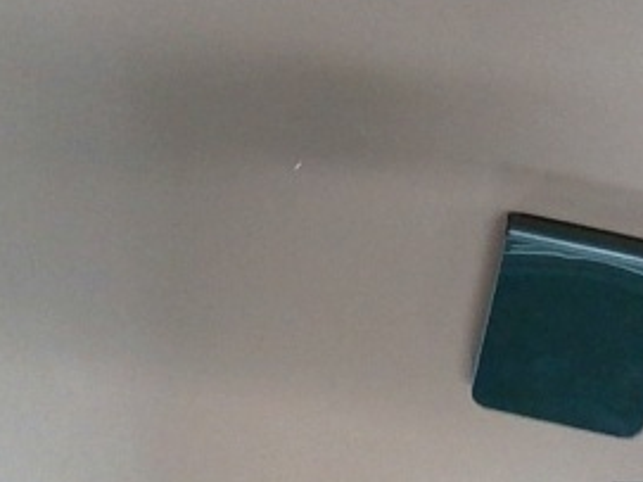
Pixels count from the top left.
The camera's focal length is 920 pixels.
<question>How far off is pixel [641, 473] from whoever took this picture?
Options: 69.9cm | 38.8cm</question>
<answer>38.8cm</answer>
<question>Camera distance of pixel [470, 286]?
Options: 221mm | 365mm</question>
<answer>365mm</answer>
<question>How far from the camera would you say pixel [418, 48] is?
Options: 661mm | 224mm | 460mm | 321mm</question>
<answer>321mm</answer>
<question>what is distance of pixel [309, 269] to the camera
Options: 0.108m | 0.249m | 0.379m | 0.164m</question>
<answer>0.379m</answer>
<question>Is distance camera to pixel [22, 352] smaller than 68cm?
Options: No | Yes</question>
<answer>Yes</answer>
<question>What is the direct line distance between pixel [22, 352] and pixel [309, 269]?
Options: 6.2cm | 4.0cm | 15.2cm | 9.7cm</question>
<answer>15.2cm</answer>
